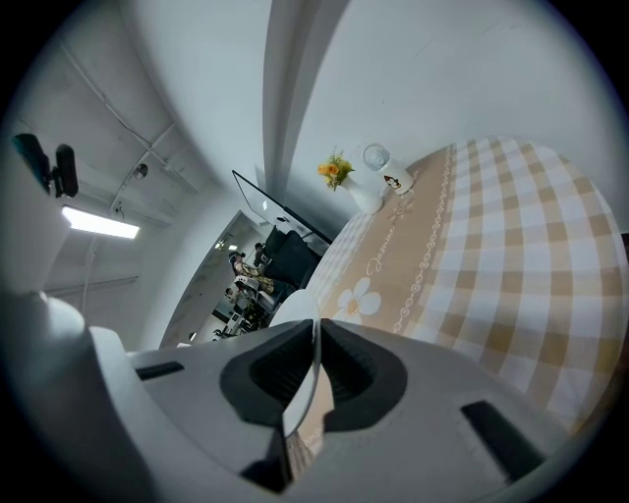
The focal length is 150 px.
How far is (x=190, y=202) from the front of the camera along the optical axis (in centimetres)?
244.3

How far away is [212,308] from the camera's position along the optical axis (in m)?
3.617

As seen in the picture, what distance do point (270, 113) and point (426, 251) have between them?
937mm

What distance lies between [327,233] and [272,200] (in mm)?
1042

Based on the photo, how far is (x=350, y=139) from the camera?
65.2cm

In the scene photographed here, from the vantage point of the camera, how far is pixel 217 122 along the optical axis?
0.807 m

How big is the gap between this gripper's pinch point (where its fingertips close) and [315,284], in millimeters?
634

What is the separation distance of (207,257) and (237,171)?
2027 mm

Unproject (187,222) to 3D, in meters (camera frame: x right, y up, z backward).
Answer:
(-2.591, 0.476, -2.403)

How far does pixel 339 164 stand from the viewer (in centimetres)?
52.7

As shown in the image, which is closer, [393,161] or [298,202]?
[393,161]

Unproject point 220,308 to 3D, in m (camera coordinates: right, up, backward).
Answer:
(-2.786, -1.831, -3.691)

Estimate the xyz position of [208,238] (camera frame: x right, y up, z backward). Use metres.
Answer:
(-2.096, 0.156, -2.522)

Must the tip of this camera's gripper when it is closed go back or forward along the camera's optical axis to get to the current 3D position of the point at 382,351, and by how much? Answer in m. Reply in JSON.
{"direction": "back", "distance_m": 0.046}

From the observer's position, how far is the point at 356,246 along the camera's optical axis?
0.600 metres

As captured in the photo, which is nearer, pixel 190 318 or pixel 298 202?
pixel 298 202

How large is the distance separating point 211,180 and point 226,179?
100.1 cm

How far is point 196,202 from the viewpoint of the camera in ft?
8.154

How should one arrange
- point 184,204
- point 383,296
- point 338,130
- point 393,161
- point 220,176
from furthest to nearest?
point 184,204 → point 220,176 → point 338,130 → point 393,161 → point 383,296

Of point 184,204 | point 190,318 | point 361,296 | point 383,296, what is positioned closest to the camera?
point 383,296

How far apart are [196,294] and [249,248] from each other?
2129 millimetres

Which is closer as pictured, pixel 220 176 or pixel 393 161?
pixel 393 161

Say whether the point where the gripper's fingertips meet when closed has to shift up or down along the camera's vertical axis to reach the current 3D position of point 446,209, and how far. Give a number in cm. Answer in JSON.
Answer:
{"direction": "up", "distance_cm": 13.8}

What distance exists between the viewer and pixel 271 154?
1.022 m

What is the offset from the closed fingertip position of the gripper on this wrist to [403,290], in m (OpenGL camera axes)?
(0.186, -0.038, -0.166)

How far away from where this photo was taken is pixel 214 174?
217.9cm

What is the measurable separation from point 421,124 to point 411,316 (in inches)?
25.15
